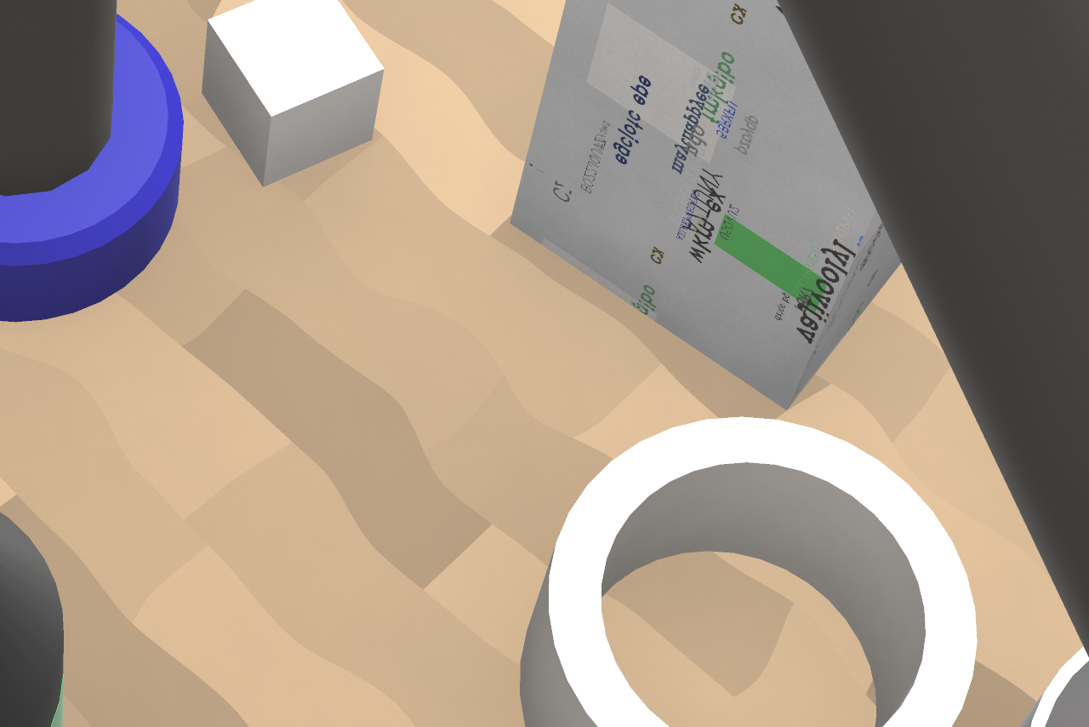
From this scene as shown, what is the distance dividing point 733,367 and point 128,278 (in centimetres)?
15.6

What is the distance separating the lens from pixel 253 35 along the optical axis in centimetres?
78.1

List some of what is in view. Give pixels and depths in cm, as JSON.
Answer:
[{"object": "cube", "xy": [290, 83], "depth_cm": 77.5}]

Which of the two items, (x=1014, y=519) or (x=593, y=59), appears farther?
(x=1014, y=519)

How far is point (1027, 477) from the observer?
0.289m

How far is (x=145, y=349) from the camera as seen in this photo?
769mm

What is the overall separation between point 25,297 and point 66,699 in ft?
0.334

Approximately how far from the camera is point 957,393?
0.797 meters

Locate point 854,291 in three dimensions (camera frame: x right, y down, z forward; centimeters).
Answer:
(7.7, -1.8, 76.1)

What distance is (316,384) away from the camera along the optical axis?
771 millimetres

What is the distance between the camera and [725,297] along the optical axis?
2.513 feet

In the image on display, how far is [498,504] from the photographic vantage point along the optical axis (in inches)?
30.01

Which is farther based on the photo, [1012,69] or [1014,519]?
[1014,519]

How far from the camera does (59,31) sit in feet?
2.268

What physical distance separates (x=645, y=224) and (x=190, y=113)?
5.07 inches

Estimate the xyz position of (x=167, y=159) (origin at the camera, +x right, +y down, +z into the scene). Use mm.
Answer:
(-93, -50, 758)

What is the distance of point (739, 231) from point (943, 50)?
0.460m
